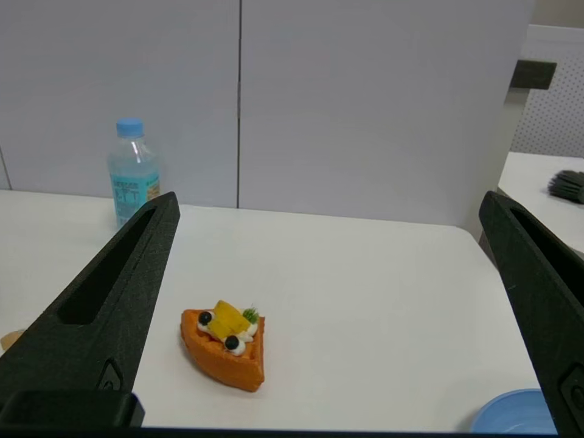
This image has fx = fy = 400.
In three-dimensional space, how far apart are pixel (319, 406) and pixel (578, 311)?

32.0 cm

Pixel (578, 311) or pixel (115, 131): which one is farther away from the camera?

pixel (115, 131)

Of pixel (289, 170) and pixel (247, 333), which one is farther from the camera?

pixel (289, 170)

depth of pixel (319, 406) relative to pixel (66, 332), how much more

28.4 cm

